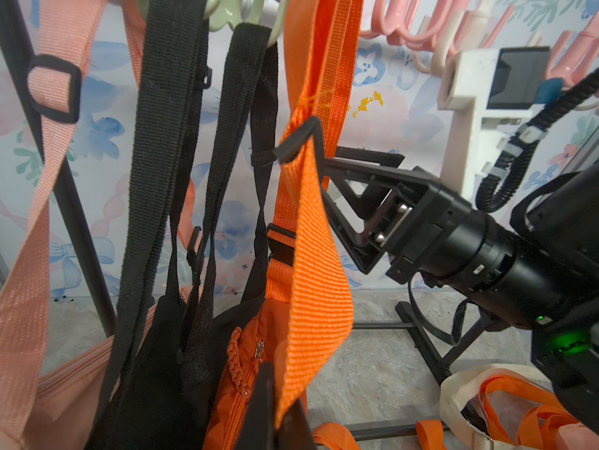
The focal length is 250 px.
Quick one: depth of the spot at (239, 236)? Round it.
Around 52cm.
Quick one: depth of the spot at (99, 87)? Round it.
Around 32cm.
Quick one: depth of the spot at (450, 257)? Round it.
Around 18cm.
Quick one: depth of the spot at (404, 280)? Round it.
Around 18cm.
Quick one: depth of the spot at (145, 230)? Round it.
Around 12cm.
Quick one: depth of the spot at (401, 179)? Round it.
Around 16cm.
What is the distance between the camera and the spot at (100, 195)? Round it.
Around 39cm.
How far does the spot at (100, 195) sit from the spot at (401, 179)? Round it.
Around 46cm.
